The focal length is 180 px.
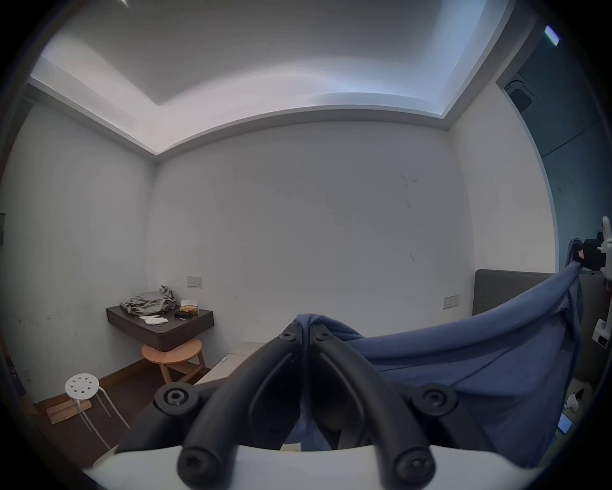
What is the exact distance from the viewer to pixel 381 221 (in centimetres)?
125.4

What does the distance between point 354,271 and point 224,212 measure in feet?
3.738

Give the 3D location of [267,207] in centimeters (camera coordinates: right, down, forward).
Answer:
(-29.9, -29.6, 135.7)

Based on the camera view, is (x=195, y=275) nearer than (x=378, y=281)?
No

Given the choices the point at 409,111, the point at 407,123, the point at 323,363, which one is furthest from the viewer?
the point at 407,123

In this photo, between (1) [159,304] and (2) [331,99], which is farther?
(2) [331,99]

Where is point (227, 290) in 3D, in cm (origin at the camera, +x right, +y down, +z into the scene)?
(-64.8, 36.8, 136.2)

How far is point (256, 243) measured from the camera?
4.433 feet

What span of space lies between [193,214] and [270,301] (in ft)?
3.463

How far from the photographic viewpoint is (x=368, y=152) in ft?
4.236

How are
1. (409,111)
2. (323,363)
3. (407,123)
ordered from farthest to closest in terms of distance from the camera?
1. (407,123)
2. (409,111)
3. (323,363)

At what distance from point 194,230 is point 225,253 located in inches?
15.84

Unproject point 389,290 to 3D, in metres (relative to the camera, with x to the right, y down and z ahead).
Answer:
(0.610, 0.326, 1.217)

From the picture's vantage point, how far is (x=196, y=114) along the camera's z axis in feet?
4.339

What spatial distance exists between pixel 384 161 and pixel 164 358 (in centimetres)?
207.7

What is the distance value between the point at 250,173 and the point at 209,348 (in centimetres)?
163.4

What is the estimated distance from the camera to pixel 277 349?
3.05 inches

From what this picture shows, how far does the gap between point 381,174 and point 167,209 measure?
2.029 metres

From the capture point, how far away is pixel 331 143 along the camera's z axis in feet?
4.363

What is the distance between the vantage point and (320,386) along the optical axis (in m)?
0.078

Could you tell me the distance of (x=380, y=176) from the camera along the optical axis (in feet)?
4.171

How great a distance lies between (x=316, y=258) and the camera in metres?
1.293
